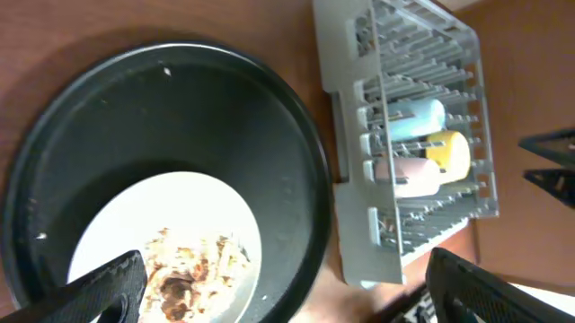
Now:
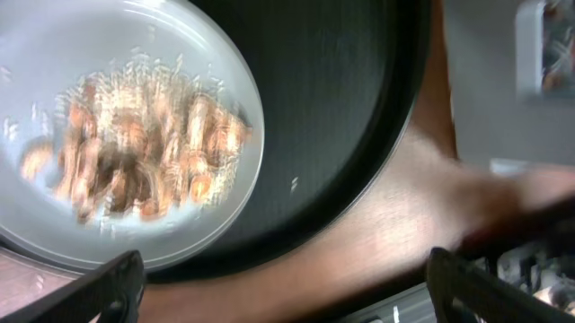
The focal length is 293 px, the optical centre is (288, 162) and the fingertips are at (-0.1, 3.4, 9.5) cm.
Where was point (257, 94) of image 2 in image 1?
[259, 235]
